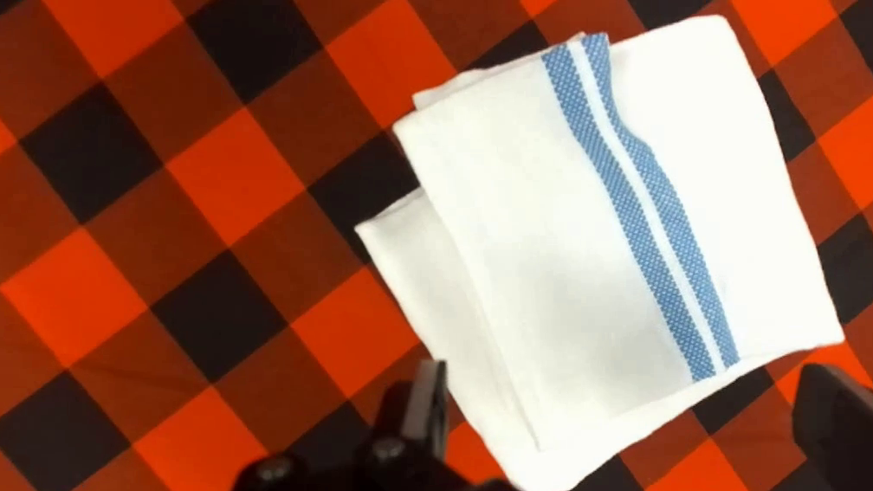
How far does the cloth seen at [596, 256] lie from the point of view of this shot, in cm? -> 23.9cm.
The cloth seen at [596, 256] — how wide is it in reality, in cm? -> 16.4cm.
